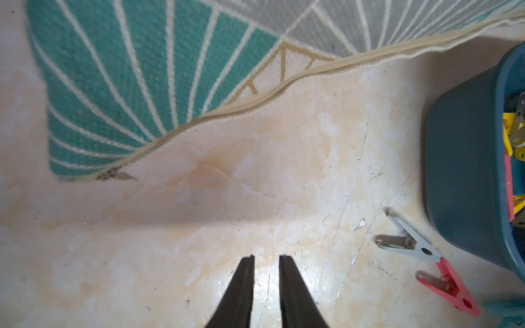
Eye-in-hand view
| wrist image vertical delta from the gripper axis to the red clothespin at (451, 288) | 87 mm down |
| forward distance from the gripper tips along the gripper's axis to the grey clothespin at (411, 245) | 55 mm |
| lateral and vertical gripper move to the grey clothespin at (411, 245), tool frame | 134 mm right; 51 mm down |
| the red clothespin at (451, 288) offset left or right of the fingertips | 173 mm right |
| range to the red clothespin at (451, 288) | 170 mm |
